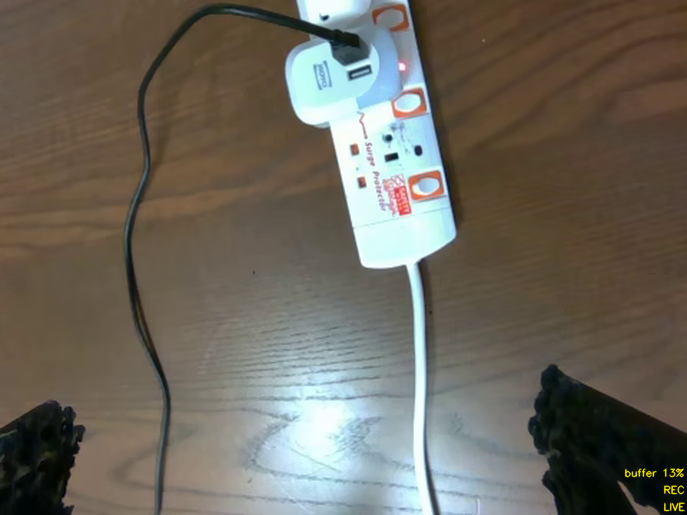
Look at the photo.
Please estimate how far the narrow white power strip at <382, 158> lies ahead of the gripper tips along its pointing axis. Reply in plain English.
About 23.1 cm.
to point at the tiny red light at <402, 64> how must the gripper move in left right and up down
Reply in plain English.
Translate 7.3 cm right and 5.9 cm up.
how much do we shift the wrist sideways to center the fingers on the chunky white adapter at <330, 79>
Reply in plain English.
2.5 cm right.
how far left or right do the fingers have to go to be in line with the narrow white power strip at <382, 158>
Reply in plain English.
About 6.3 cm right.
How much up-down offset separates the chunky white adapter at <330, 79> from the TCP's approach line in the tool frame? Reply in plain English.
I'd say 5.2 cm up.
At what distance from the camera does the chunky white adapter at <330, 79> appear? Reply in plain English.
The camera is 27.5 cm from the chunky white adapter at <330, 79>.
